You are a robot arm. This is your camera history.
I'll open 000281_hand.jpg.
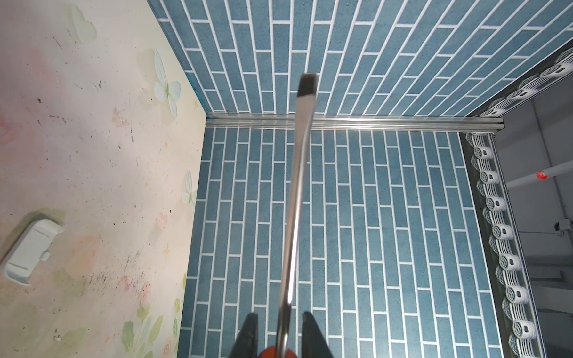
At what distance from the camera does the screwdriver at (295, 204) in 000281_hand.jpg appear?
7.4cm
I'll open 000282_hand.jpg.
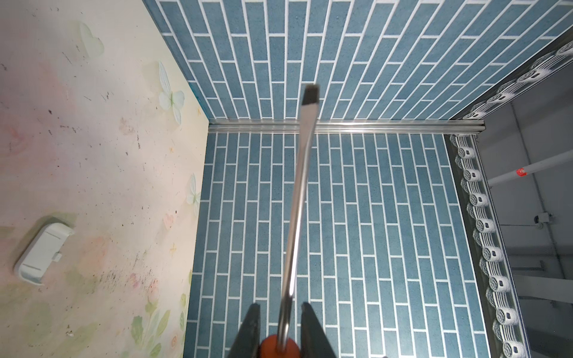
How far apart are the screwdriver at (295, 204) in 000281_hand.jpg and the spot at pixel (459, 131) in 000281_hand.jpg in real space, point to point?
88.2cm
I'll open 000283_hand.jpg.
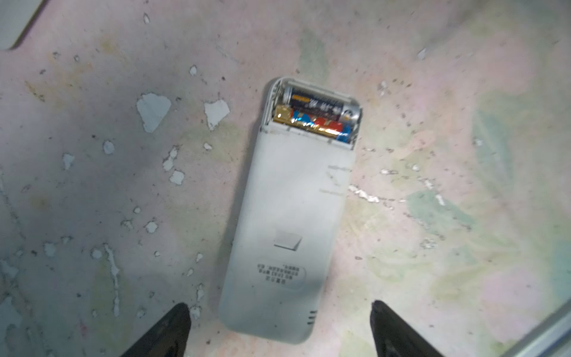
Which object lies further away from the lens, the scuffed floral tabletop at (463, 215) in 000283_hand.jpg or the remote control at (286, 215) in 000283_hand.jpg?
the scuffed floral tabletop
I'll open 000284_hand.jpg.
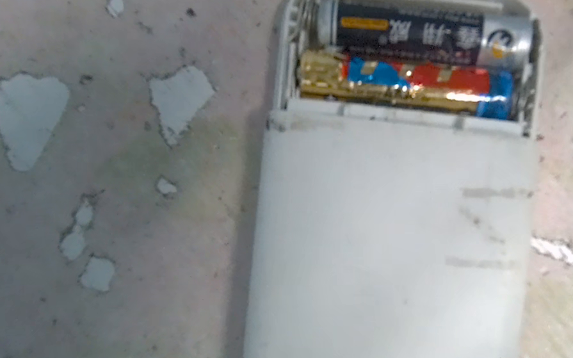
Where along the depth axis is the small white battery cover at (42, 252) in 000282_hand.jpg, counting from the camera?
20.7cm
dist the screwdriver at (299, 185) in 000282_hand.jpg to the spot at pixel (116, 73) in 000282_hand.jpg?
37.5cm
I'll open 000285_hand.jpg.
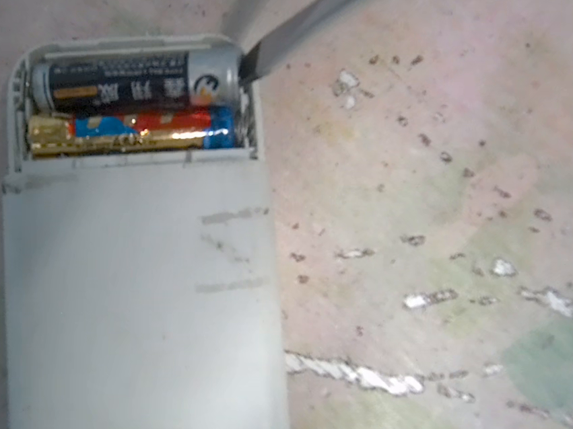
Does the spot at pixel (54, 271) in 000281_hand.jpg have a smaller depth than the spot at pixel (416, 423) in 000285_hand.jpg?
no
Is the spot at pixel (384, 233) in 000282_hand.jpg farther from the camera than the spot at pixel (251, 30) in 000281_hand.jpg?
yes
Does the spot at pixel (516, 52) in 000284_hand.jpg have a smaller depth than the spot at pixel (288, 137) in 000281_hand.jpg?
yes
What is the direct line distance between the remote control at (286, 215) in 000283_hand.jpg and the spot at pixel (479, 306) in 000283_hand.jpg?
14.3cm
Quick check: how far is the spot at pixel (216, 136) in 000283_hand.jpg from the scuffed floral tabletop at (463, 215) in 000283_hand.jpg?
16.1cm
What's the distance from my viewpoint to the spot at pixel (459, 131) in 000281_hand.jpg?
73.9cm
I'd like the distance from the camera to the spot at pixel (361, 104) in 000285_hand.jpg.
11.4cm
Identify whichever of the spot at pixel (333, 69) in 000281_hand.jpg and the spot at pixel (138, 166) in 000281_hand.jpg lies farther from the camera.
the spot at pixel (333, 69) in 000281_hand.jpg
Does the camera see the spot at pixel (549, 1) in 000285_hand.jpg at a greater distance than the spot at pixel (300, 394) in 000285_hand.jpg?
yes
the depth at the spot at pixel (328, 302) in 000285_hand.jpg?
10.6cm
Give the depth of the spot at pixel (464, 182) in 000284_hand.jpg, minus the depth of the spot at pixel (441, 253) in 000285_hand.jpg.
-3.7cm
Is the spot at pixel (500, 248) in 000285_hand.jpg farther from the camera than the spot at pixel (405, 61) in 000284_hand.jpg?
yes
